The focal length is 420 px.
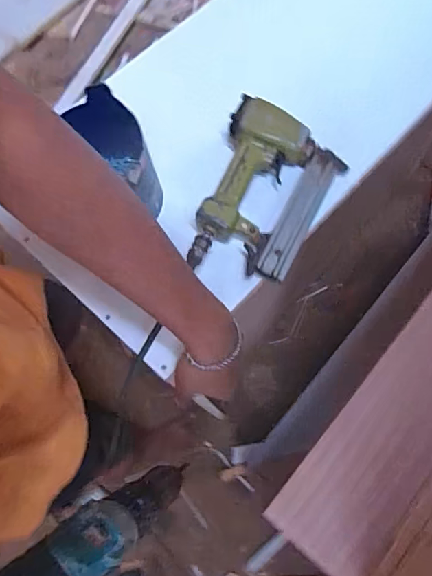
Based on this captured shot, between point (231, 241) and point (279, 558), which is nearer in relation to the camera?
point (231, 241)

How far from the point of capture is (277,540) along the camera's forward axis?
1092mm

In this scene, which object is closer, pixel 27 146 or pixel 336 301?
pixel 27 146

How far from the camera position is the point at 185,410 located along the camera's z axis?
129.6 cm

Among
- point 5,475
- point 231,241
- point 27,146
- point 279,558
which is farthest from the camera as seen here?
point 279,558

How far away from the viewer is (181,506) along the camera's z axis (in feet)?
3.87

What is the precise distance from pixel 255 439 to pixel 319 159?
894mm

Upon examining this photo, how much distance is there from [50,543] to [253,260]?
356 millimetres

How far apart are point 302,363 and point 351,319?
21.5 centimetres

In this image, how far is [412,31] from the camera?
1108 mm

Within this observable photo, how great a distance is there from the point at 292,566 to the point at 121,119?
46.47 inches

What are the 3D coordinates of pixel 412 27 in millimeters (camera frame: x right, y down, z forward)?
(524, -681, 1094)

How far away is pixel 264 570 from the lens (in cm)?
112.6

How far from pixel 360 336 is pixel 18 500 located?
3.476 ft

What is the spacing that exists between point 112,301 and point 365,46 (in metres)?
1.19

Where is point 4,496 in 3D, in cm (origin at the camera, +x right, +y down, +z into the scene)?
(-21.4, 21.8, 45.8)

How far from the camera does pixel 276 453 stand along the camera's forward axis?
1.18m

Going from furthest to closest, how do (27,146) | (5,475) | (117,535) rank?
(5,475)
(117,535)
(27,146)

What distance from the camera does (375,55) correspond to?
4.026 ft

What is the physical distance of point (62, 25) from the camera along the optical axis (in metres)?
1.86

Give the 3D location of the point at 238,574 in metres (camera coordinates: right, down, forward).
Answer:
(0.069, 0.804, 1.135)

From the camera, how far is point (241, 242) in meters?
0.57

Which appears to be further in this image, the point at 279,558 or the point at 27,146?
the point at 279,558
